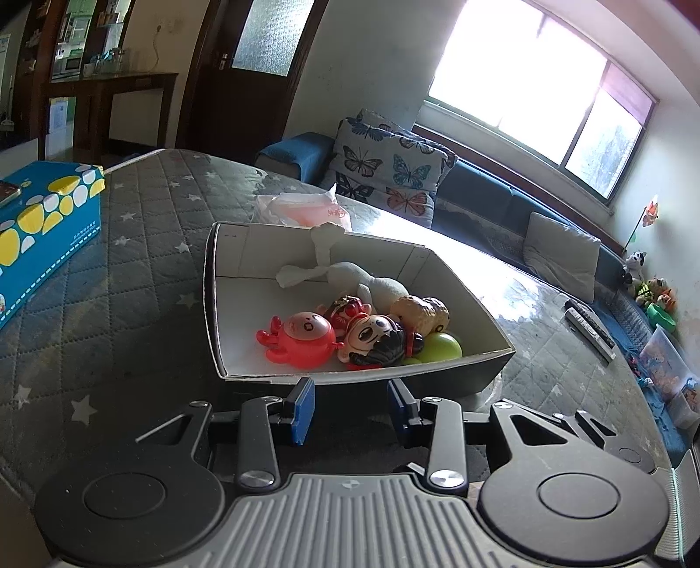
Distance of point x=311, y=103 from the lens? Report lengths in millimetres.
1718 millimetres

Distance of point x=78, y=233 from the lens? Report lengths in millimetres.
274 millimetres

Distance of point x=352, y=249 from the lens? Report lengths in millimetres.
369 millimetres

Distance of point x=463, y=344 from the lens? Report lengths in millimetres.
359 millimetres

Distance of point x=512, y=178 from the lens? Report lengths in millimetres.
2012 millimetres

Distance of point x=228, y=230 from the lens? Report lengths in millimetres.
294 millimetres

